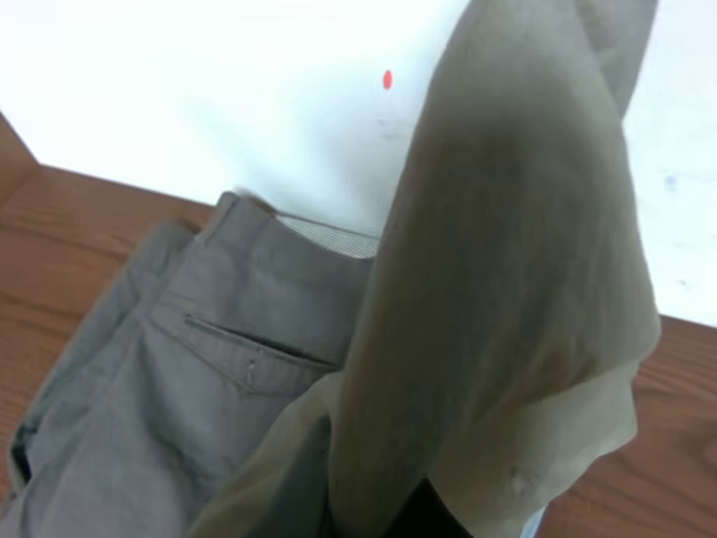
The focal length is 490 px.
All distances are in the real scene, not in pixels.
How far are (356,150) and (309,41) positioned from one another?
3.14 inches

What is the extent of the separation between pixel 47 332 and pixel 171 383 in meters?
0.138

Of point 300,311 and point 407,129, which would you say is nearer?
point 407,129

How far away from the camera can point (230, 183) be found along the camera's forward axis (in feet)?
1.360

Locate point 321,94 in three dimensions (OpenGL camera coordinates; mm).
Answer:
(-23, 110, -308)

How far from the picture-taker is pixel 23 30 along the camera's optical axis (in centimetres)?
34.1

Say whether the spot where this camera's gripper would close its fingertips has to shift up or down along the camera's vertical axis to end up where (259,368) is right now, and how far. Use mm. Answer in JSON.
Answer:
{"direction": "down", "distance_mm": 34}

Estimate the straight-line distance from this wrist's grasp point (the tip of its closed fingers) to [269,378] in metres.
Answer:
0.246

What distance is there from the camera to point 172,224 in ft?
1.340

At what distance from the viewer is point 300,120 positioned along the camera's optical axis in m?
0.331

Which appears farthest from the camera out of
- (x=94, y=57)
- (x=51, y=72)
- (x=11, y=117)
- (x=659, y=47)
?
(x=11, y=117)

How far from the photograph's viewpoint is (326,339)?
34.3cm

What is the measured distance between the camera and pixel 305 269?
1.237ft

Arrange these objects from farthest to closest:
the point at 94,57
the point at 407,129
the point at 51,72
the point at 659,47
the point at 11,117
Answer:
the point at 11,117 → the point at 51,72 → the point at 94,57 → the point at 407,129 → the point at 659,47

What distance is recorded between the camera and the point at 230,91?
0.329 m

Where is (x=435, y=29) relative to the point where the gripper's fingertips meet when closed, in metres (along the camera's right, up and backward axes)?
(0.041, 0.158, -0.156)

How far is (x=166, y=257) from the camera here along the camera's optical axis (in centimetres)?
38.6

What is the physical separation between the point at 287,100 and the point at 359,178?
0.075 metres

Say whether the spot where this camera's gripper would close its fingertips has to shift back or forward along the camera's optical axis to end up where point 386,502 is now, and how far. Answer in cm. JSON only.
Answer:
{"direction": "back", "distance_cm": 3.0}

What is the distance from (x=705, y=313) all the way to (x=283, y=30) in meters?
0.362

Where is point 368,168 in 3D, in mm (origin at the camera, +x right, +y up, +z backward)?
(7, 72, -347)

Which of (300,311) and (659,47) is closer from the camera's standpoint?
(659,47)

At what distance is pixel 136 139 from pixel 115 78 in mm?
62

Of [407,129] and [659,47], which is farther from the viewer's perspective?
[407,129]

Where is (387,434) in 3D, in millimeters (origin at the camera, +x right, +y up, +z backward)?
(5, -29, -85)

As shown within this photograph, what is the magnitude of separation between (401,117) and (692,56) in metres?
0.150

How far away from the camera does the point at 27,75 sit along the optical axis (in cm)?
38.0
